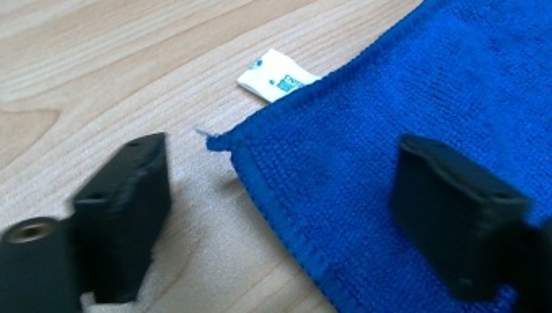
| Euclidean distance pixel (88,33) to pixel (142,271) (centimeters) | 10.0 |
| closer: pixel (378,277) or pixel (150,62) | pixel (378,277) |
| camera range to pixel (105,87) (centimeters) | 11.9 |
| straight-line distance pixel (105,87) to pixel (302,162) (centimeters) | 7.3 |
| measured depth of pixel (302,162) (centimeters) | 9.8 |
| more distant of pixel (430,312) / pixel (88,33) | pixel (88,33) |
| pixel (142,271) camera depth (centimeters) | 7.1 |
